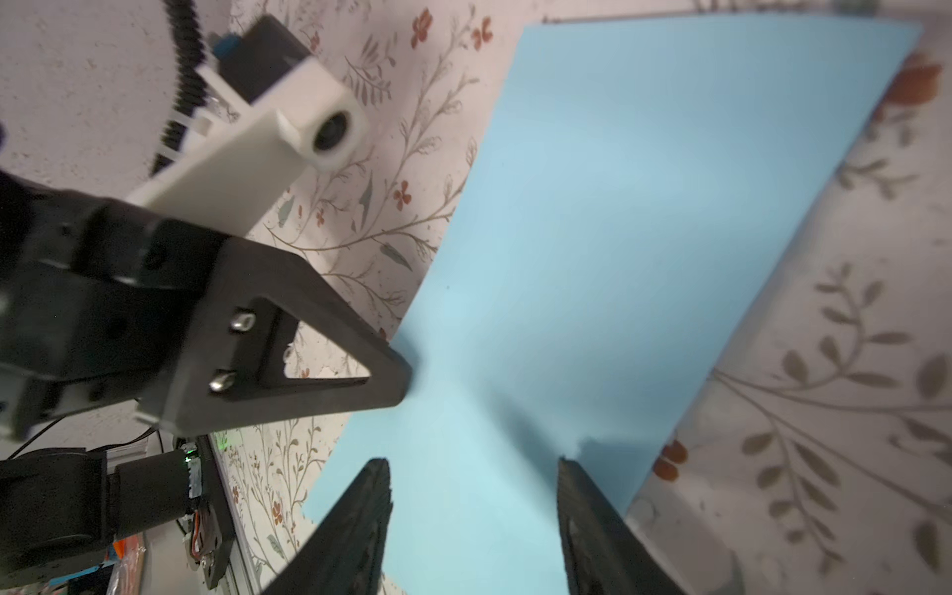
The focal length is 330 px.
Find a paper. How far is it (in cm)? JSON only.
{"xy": [643, 206], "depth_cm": 9.7}
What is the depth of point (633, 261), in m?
0.098
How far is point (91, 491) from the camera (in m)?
0.271
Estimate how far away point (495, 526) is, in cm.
12.0
